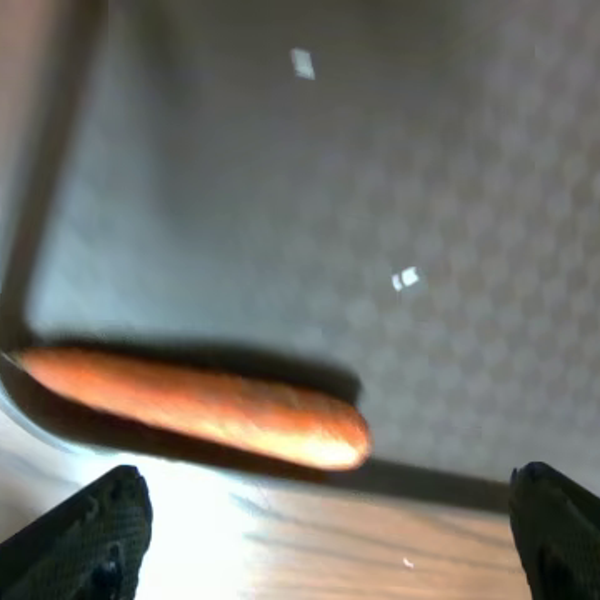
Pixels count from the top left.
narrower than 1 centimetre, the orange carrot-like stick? no
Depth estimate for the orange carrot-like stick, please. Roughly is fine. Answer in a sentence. The range from the camera to the orange carrot-like stick is 20 centimetres.
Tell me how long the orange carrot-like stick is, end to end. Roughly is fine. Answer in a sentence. Measured along its longest side, the orange carrot-like stick is about 13 centimetres.
